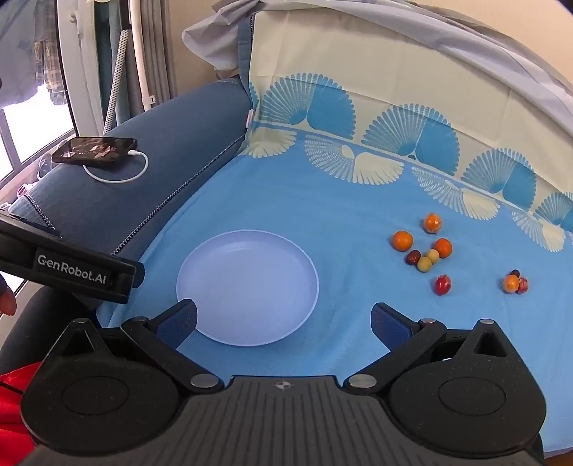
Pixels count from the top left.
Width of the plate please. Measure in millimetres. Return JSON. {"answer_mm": 197}
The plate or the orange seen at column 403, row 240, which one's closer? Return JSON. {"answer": "plate"}
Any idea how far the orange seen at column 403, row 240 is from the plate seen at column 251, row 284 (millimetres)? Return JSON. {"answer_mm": 270}
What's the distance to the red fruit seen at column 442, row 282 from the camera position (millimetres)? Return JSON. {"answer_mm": 374}
